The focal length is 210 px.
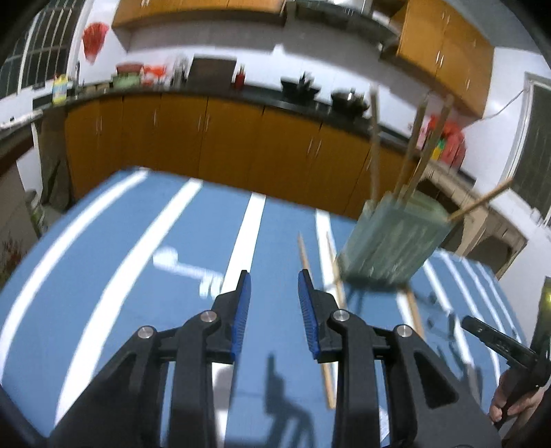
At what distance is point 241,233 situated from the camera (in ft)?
1.06

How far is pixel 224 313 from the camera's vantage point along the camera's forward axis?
7.7 centimetres

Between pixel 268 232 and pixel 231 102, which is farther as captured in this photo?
pixel 231 102

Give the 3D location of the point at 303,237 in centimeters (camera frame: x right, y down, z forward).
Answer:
(4.7, 2.1, 35.2)

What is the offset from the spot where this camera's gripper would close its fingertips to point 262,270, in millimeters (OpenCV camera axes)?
(-16, 25, 143)

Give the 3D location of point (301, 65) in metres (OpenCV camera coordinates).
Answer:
(0.221, -1.358, 1.424)

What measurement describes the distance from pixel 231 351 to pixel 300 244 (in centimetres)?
28.3

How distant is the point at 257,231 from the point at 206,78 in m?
1.80

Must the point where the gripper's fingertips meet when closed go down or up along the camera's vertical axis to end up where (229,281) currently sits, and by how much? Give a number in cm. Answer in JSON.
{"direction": "down", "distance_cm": 3.4}

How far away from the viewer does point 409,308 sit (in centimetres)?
26.8

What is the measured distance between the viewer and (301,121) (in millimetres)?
1224

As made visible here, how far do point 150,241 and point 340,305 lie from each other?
271mm

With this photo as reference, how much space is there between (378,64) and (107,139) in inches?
91.87

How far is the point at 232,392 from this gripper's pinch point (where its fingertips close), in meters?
0.12

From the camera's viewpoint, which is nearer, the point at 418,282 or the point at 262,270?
the point at 262,270

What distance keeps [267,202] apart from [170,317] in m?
0.28

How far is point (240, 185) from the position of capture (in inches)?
59.98

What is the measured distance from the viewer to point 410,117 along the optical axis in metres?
1.55

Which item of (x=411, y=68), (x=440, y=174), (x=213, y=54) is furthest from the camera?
(x=213, y=54)

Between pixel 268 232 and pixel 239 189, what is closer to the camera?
pixel 268 232

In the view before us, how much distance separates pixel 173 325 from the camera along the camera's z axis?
179mm

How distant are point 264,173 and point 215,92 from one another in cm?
66.5

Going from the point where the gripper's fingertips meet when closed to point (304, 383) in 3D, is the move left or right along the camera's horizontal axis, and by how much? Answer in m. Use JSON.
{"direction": "right", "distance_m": 0.029}

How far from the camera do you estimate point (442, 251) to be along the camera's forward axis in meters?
0.46

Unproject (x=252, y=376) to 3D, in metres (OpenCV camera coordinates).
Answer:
(-0.021, 0.141, 0.160)

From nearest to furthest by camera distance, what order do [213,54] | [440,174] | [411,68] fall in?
[440,174], [411,68], [213,54]

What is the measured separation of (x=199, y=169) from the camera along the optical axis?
145.9 cm
